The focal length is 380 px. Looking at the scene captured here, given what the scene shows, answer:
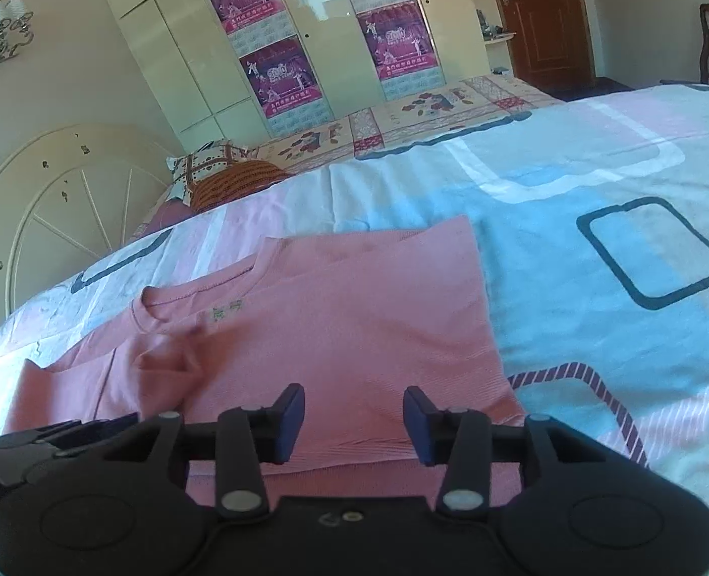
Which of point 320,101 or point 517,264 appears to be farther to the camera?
point 320,101

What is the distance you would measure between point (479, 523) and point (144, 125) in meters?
2.384

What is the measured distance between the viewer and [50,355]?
16.24 inches

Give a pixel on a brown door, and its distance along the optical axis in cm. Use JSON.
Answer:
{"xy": [545, 22], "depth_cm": 214.3}

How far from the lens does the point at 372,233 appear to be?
1.093 ft

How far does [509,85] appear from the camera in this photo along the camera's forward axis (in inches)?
56.15

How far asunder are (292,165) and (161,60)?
138.4 centimetres

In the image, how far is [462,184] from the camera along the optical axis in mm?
355

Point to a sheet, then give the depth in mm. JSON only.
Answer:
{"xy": [641, 204], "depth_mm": 252}

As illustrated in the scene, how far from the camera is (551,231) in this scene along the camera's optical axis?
26.9 centimetres

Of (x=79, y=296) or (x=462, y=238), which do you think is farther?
(x=79, y=296)

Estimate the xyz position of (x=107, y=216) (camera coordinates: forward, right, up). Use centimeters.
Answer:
(135.8, -106.4, 32.1)

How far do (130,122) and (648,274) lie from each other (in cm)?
226.9

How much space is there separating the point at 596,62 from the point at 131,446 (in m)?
3.680

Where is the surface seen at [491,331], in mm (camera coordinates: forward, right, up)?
(214, 81, -25)

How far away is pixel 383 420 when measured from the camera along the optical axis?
0.197m

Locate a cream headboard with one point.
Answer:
(35,204)

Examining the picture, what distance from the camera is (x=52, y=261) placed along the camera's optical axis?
1.021 metres

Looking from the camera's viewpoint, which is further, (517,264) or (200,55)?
(200,55)

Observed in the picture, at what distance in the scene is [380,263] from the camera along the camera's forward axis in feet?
0.966
